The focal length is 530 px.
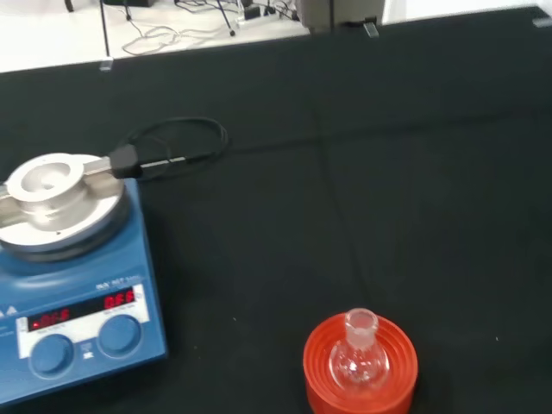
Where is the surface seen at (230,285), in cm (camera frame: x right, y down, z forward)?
(-5.2, 8.6, 57.7)

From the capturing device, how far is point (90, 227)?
53.7 centimetres

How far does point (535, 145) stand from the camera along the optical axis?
28.16 inches

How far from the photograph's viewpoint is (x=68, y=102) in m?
0.886

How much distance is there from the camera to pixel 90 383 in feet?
1.655

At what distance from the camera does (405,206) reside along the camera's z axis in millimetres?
647

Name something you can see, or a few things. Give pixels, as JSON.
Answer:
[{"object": "red ribbed ring stand", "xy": [324, 385]}, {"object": "small clear round-bottom flask", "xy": [361, 355]}]

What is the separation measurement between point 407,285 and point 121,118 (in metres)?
0.526

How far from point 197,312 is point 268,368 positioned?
0.102 m

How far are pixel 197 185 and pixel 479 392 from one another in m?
0.419

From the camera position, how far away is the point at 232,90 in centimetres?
87.5

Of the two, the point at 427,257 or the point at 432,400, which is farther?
the point at 427,257

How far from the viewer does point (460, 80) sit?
847 mm

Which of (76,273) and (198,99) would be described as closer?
(76,273)

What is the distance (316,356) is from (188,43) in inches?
91.77

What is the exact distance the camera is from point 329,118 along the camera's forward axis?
798mm

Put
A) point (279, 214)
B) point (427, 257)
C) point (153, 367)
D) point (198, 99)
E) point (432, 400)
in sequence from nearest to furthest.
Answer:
point (432, 400) → point (153, 367) → point (427, 257) → point (279, 214) → point (198, 99)

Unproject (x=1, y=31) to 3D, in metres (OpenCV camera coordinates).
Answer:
(-1.444, -0.921, 2.767)
